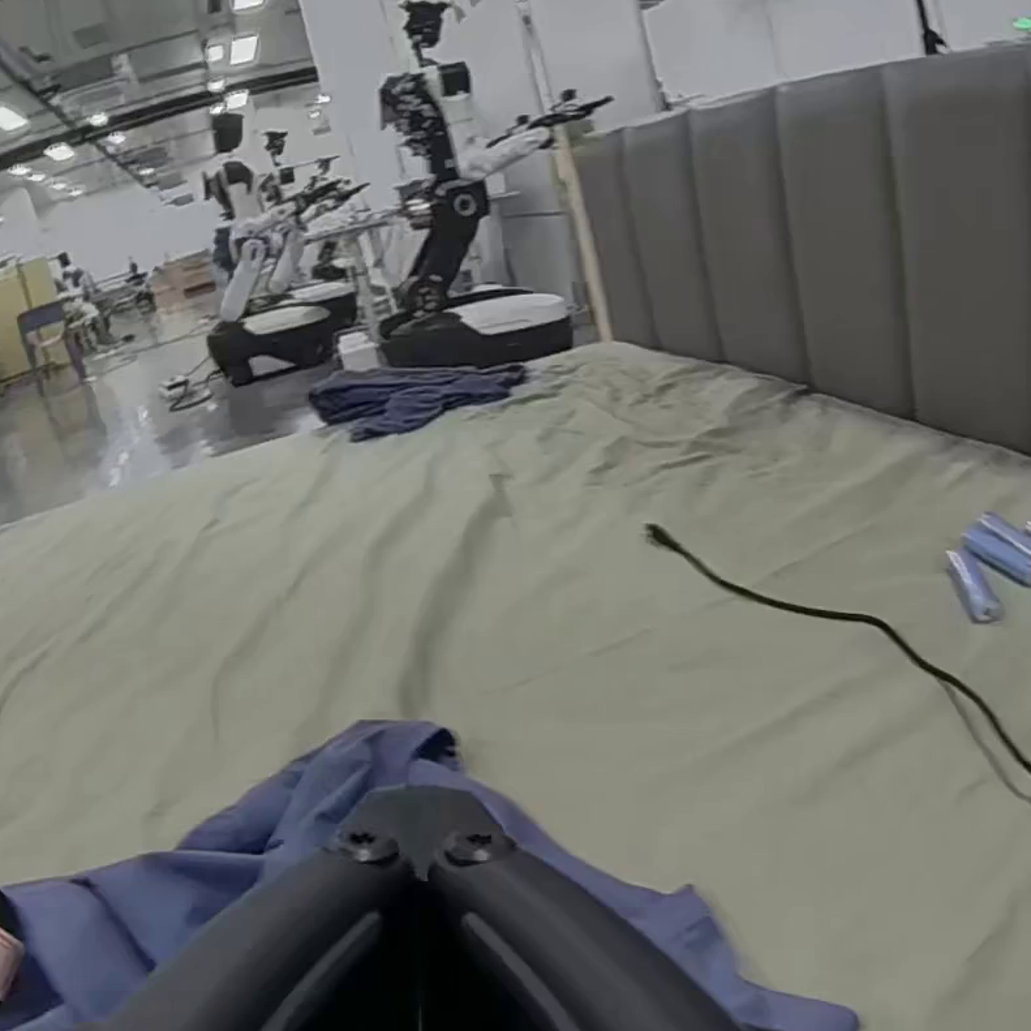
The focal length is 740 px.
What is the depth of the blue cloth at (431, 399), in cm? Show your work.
Real size ≈ 28.9 cm
Endpoints: (315, 408), (507, 394)
Size in pixels = √((507 - 315)² + (408 - 394)²) = 193 px
Distance from the camera = focal length × real size / size in pixels = 740 × 28.9 / 193 = 110.8 cm
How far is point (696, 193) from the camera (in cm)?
83.4
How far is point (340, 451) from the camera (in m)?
0.96
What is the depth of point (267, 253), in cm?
403.2
